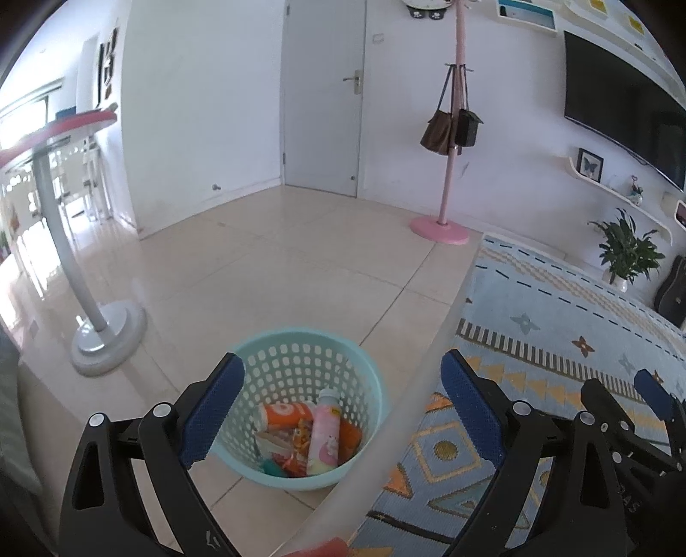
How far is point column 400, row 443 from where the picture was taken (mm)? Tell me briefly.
Point column 400, row 443 sits 174 millimeters from the camera.

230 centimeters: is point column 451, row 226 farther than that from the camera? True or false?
false

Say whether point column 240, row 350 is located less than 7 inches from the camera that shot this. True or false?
false

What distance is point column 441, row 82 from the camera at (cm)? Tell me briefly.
The range from the camera to point column 441, row 82 is 120.0 centimeters.

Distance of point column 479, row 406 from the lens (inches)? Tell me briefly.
The estimated depth of point column 479, row 406 from the camera is 2.9 inches.

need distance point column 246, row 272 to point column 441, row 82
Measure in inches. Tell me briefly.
The Euclidean distance from point column 246, row 272 to point column 441, row 82 measures 61.9 inches.

